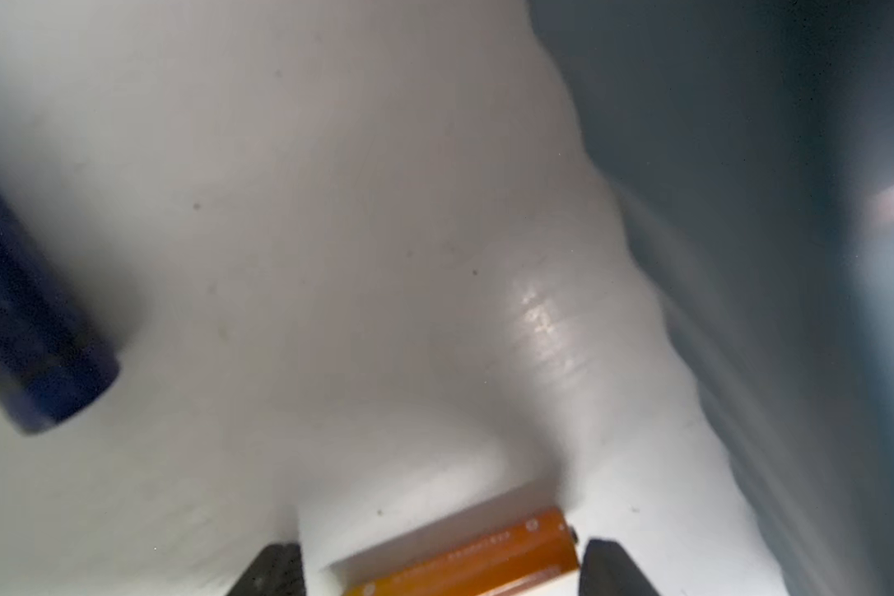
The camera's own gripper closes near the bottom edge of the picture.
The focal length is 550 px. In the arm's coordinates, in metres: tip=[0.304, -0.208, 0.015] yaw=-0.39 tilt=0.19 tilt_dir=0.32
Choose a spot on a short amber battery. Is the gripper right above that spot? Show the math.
Short amber battery: at (458, 570)
Where the gripper would land: (444, 535)
Gap right in the picture ≈ 0.002 m
Gap up in the picture ≈ -0.005 m
Picture right, in the arm's axes = (cos(yaw), sin(yaw)) = (cos(-0.39), sin(-0.39)) = (0.925, -0.380)
Picture up, in the arm's axes = (-sin(yaw), cos(yaw)) = (0.380, 0.925)
Move = gap right × picture right + gap up × picture up = 0.002 × (0.925, -0.380) + (-0.005) × (0.380, 0.925) = (0.000, -0.005) m
New position = tip + move = (0.304, -0.208) + (0.000, -0.005) = (0.304, -0.213) m
Length of the move = √(0.000² + (-0.005)²) = 0.005 m
Lined up (within 0.02 m)? 0.005 < 0.02, so yes
